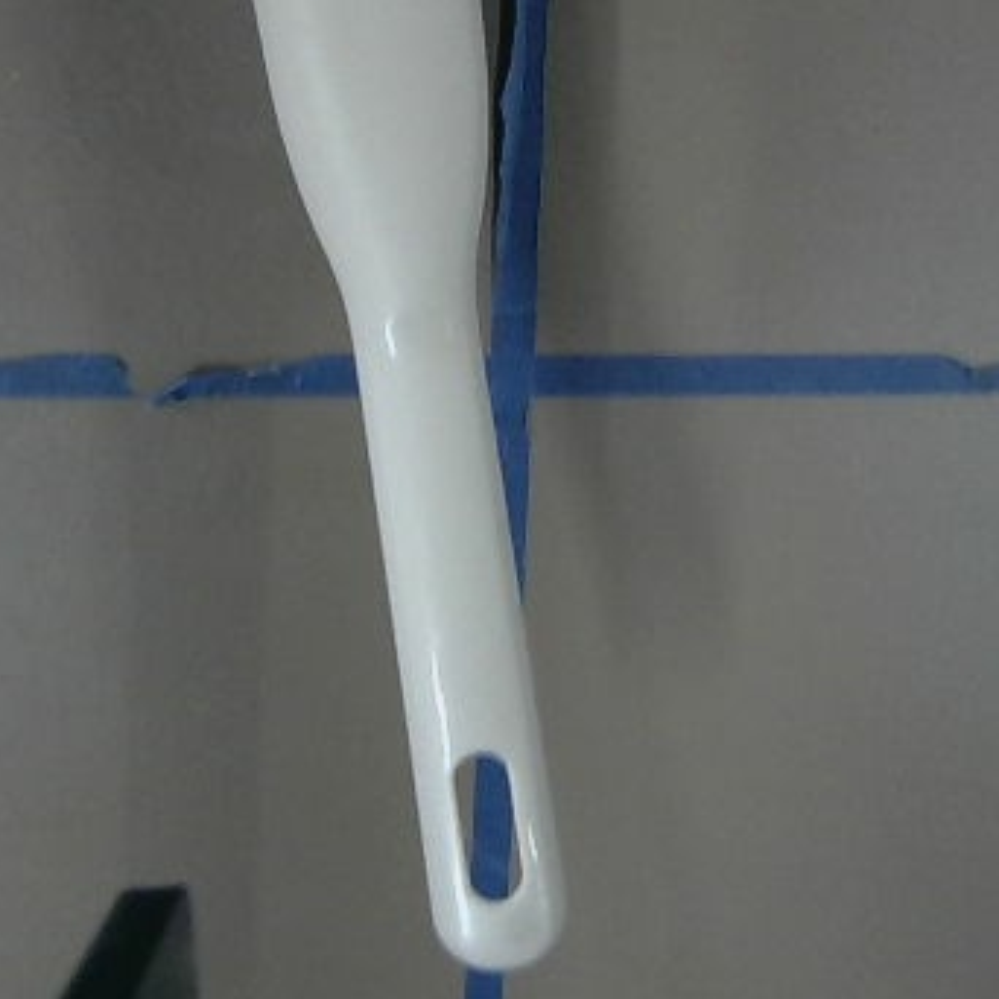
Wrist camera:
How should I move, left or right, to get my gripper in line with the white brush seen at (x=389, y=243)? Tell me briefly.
Left, that's it.
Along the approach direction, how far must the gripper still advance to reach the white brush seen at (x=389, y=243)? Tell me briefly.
Around 8.2cm to go.
